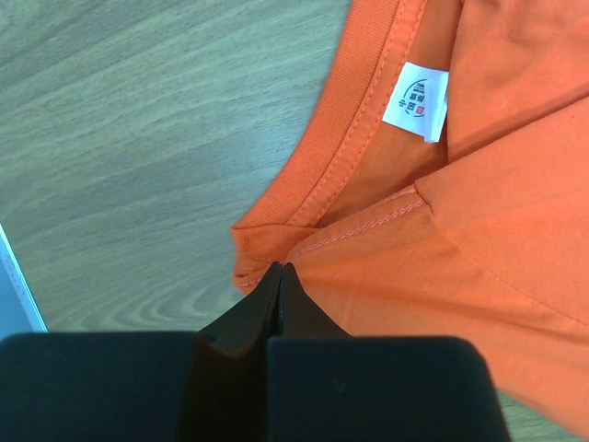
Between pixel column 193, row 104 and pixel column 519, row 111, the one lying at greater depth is pixel column 193, row 104.
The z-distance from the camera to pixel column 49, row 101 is 18 centimeters.
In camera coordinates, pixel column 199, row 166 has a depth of 17 centimeters.
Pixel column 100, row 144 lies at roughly 18 centimeters from the camera.
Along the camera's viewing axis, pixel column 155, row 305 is 20 centimeters out.
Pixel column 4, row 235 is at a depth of 20 centimeters.
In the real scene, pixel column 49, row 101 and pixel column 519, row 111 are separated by 22 centimeters, point to point.
